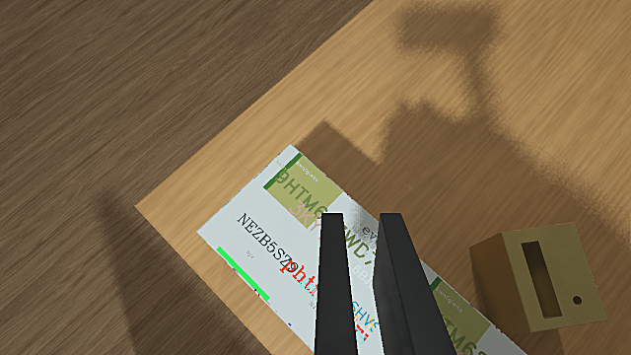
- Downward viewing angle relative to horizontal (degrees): 70
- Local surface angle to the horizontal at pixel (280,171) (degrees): 0
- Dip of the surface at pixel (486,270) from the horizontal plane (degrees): 90
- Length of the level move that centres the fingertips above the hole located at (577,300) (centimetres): 15.0
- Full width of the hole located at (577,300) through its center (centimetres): 0.5
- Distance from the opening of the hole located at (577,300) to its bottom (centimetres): 0.7
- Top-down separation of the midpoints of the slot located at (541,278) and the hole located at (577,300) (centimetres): 2.4
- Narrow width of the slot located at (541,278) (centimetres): 1.2
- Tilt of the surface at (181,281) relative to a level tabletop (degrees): 0
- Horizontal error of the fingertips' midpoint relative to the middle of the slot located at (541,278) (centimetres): 13.1
